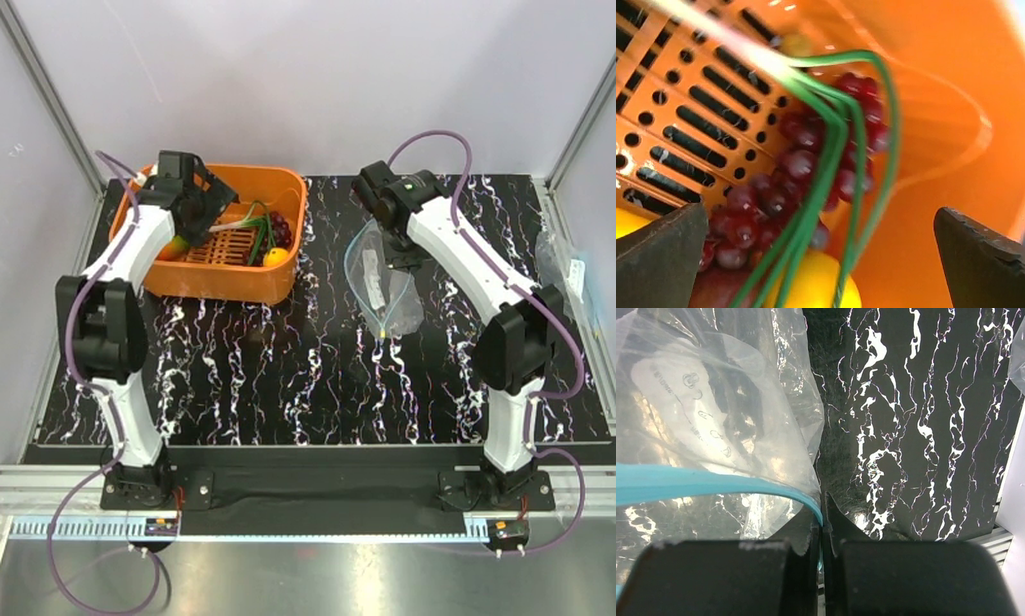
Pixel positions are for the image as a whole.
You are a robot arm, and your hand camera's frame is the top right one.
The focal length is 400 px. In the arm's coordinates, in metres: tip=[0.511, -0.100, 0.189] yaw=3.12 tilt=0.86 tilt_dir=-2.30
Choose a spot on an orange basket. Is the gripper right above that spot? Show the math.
Orange basket: pixel (957, 50)
Spot straight below the gripper: (682, 146)
Gap right in the image ≈ 0.142 m
Gap up in the image ≈ 0.064 m
Image right, in the arm's axes = (cos(yaw), sin(yaw)) = (cos(3.12), sin(3.12)) = (-1.000, 0.022)
Image up, in the arm's axes = (-sin(yaw), cos(yaw)) = (-0.022, -1.000)
Move = gap right × image right + gap up × image up = 0.142 × (-1.000, 0.022) + 0.064 × (-0.022, -1.000) = (-0.143, -0.061) m
New position = tip + move = (0.511, -0.100) + (-0.143, -0.061) = (0.368, -0.161) m
Distance to move = √((-0.143)² + (-0.061)²) = 0.155 m
Lined up (within 0.02 m)? 0.155 ≥ 0.02, so no
